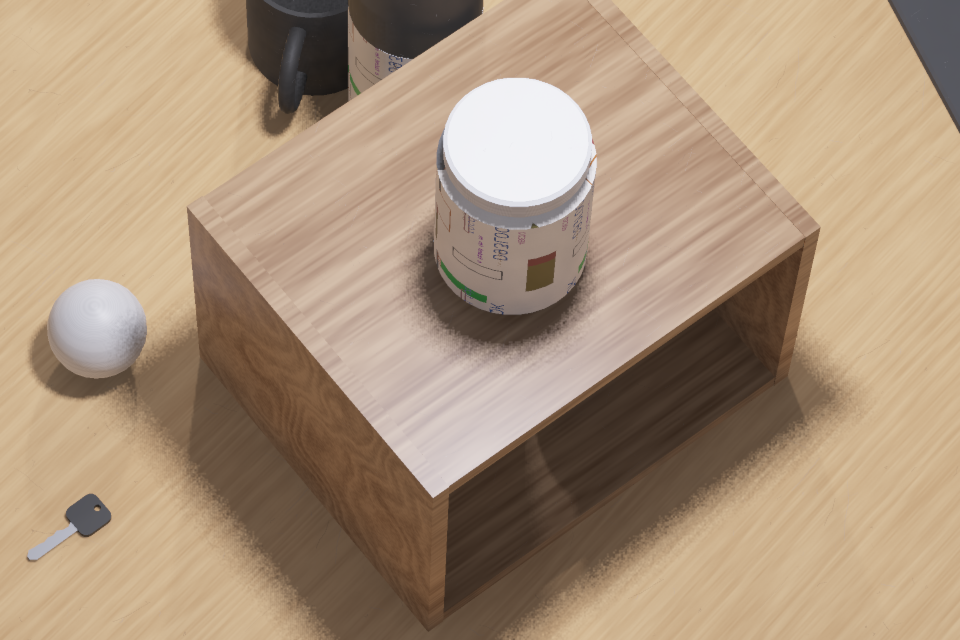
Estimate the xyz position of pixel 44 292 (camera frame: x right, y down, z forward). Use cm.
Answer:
(-25.3, -1.6, 220.9)

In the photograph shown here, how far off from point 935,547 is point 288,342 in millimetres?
400

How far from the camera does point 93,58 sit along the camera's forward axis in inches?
89.83

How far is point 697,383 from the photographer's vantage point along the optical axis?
7.156 ft

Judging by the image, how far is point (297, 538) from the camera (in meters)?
2.14

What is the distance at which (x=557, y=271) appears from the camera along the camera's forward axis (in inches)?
77.68

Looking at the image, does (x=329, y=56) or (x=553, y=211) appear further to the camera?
(x=329, y=56)

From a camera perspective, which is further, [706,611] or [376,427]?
[706,611]

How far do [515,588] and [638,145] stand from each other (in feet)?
0.87

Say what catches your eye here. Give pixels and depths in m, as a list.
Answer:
- mug (300,46): 2.201 m
- jar (514,196): 1.903 m

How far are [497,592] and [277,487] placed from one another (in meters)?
0.14

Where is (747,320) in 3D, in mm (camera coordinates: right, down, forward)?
(153, 0, 2170)

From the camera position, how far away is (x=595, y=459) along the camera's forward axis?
7.079 ft

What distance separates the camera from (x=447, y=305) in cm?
200.9

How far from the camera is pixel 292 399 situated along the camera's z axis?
6.813ft

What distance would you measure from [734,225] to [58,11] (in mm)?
489

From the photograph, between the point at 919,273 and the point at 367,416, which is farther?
the point at 919,273

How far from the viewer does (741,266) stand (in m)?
2.02
